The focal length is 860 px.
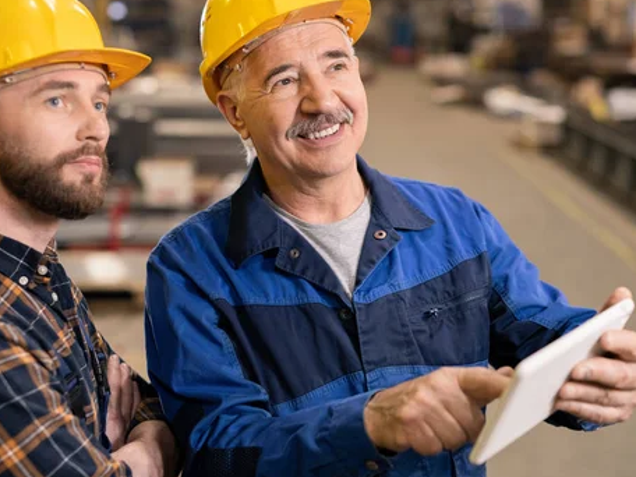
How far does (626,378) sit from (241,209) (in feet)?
3.15

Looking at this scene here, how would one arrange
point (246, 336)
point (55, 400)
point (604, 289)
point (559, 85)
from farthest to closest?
1. point (559, 85)
2. point (604, 289)
3. point (246, 336)
4. point (55, 400)

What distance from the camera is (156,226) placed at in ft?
24.1

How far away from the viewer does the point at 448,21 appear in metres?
23.5

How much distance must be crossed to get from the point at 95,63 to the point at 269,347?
79 cm

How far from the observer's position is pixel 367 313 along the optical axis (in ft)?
6.53

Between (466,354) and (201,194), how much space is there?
6137 mm

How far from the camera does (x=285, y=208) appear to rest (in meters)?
2.18

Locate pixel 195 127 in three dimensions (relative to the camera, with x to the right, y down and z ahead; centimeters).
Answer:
(-132, -120, 923)

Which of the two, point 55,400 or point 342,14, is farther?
point 342,14

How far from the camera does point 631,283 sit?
24.5ft

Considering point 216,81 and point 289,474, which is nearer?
point 289,474

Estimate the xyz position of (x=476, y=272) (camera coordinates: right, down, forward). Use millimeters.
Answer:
(392, 84, 2134)

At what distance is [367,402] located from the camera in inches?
68.0

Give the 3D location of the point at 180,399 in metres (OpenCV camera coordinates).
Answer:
(-0.31, 0.37, 1.96)

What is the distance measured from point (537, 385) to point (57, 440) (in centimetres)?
87

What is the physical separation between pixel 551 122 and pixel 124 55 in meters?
11.5

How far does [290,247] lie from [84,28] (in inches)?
27.3

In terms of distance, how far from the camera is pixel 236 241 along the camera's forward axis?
6.69ft

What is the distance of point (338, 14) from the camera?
87.7 inches

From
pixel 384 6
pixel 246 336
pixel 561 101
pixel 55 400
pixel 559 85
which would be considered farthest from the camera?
pixel 384 6

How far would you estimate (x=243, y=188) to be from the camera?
2.17 m

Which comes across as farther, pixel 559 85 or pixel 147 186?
pixel 559 85
